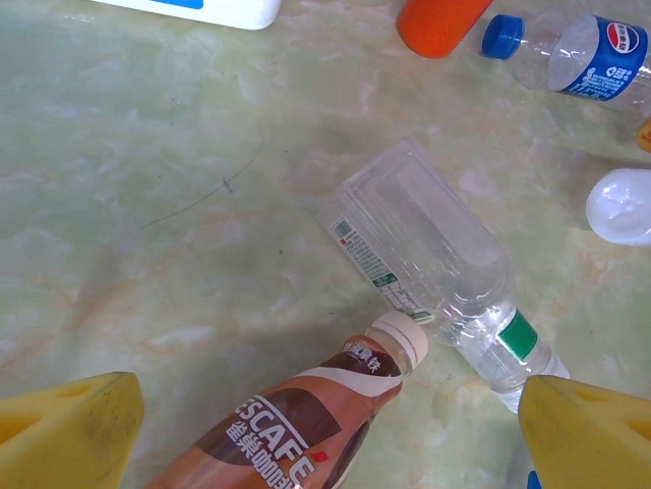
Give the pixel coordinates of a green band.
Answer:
(519,334)

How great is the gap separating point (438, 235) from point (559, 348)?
148 millimetres

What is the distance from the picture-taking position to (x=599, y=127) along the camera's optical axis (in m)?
0.35

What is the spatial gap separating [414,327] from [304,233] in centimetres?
8.4

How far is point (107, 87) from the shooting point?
9.14 inches

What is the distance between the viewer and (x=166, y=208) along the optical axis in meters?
0.22

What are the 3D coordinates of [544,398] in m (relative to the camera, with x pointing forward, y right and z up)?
(0.083, 0.046, -0.032)

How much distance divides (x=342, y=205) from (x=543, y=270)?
17.7 cm

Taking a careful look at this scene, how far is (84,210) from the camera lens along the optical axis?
0.21 metres

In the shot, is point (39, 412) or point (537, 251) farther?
point (537, 251)

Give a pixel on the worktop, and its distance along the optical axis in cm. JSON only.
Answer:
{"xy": [153, 204], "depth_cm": 22.2}

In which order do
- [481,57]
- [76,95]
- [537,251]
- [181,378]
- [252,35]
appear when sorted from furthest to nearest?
[481,57], [537,251], [252,35], [76,95], [181,378]

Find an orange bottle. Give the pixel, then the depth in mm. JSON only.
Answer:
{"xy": [437, 20], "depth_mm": 283}

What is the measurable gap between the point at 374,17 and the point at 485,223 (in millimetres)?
181

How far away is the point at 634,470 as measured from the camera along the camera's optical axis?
61 mm

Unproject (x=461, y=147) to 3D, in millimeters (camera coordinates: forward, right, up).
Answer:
(299, 102, 73)

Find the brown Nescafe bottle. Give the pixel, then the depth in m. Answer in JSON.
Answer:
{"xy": [295, 423], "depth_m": 0.162}

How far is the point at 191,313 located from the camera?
0.694ft

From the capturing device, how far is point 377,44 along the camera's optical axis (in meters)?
0.30

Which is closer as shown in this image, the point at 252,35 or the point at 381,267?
the point at 381,267

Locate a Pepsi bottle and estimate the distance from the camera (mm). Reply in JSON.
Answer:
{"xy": [585, 51], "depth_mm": 300}

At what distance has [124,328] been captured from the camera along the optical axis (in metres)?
0.20
